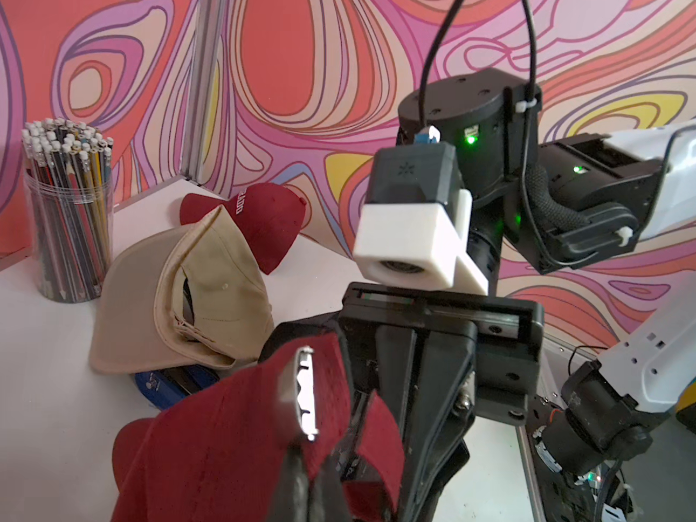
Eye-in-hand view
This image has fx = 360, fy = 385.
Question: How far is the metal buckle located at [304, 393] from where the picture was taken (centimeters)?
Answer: 9cm

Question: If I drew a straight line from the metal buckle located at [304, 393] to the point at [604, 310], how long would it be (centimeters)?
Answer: 83cm

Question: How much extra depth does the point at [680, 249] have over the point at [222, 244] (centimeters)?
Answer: 22cm

